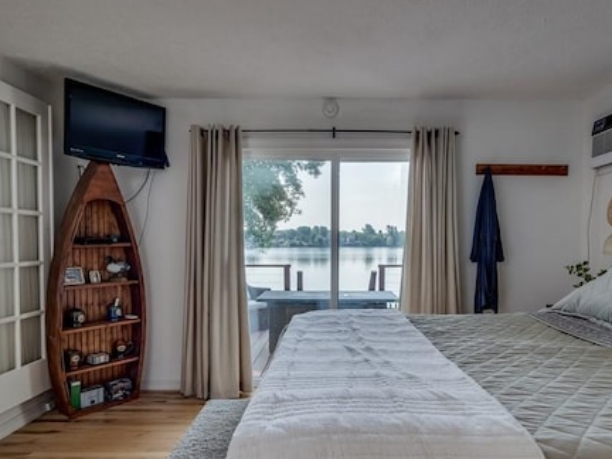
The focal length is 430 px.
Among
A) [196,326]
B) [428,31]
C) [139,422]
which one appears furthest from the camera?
[196,326]

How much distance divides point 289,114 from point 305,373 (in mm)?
2641

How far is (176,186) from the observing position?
3566 mm

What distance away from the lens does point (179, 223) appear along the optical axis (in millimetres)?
3571

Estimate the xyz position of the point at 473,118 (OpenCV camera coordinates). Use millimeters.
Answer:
(1389, -915, 3537)

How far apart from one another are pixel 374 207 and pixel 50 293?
2537 millimetres

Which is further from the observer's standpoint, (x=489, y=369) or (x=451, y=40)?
(x=451, y=40)

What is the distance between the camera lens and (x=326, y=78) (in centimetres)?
306

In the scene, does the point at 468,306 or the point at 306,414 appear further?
the point at 468,306

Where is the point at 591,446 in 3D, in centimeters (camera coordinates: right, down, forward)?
(62, 47, 91)

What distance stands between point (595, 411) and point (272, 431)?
2.70 feet

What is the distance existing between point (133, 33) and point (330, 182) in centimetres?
182

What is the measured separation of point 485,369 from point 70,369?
2.83 m

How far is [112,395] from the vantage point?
10.5ft

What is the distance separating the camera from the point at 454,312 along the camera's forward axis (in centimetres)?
336

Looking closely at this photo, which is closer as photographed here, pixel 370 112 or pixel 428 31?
pixel 428 31

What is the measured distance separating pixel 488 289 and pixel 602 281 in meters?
1.18

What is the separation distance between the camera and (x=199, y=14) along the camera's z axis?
2.20 m

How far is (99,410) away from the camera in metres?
3.09

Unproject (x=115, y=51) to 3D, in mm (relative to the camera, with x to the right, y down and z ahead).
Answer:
(-1176, -1096, 2682)

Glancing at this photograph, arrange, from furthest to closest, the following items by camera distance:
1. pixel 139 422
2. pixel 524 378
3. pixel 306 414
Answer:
pixel 139 422 → pixel 524 378 → pixel 306 414

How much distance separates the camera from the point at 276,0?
6.72 ft

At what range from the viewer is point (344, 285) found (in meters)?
3.68
